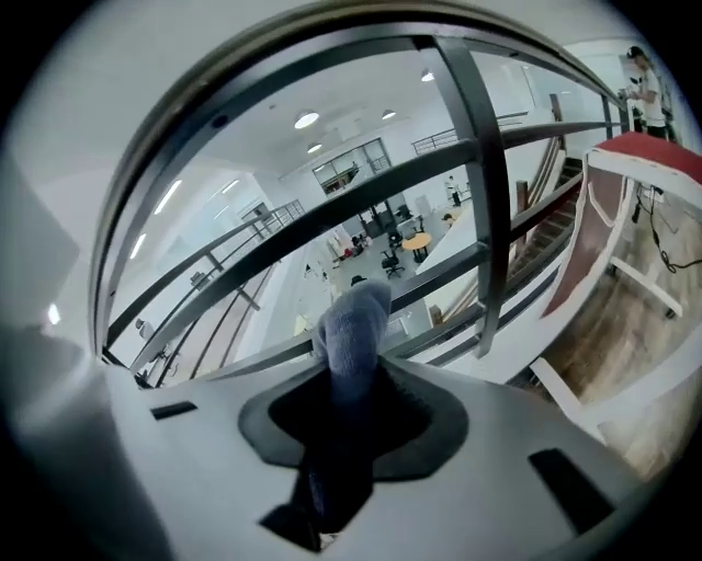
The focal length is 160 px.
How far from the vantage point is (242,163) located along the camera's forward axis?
276.5 centimetres

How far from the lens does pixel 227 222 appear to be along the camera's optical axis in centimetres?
430.2

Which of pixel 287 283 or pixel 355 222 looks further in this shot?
pixel 355 222

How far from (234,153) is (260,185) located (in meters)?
1.578

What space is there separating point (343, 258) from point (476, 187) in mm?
8556

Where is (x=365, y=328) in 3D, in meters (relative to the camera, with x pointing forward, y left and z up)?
(0.107, -0.009, -0.035)

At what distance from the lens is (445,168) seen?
8.40 inches

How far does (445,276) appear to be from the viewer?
35.2 cm

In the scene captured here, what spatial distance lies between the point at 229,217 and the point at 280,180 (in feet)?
10.529

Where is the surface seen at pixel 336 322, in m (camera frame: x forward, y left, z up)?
(0.109, 0.010, -0.032)

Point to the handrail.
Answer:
[185, 115]

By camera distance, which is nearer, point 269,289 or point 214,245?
point 214,245

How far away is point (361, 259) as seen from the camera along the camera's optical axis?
26.097ft

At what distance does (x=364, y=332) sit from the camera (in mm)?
106

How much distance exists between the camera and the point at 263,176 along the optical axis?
4.532 metres

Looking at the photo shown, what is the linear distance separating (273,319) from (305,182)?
7.196 metres

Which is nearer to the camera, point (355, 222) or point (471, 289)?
point (471, 289)

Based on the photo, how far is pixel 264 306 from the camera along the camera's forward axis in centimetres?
190.9

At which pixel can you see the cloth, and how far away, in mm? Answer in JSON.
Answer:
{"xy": [354, 319], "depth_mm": 107}
